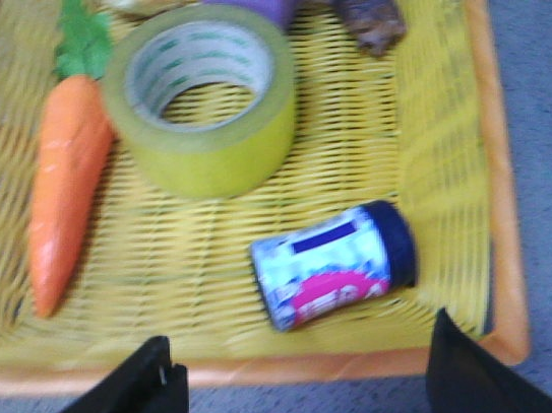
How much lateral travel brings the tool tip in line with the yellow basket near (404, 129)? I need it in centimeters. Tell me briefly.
About 6.7 centimeters to the right.

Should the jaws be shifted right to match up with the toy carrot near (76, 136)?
no

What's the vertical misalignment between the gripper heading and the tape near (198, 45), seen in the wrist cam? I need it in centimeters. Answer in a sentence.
The tape near (198, 45) is 7.0 centimeters up.

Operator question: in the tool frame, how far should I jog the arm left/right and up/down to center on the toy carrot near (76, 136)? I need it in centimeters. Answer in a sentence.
You'd move 13.0 centimeters to the left and 2.0 centimeters up.

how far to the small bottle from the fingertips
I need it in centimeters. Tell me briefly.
Estimated at 12.2 centimeters.

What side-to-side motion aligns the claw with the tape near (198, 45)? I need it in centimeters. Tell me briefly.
6.5 centimeters to the left.

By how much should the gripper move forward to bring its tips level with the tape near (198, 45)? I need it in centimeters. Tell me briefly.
Looks like 24.2 centimeters.

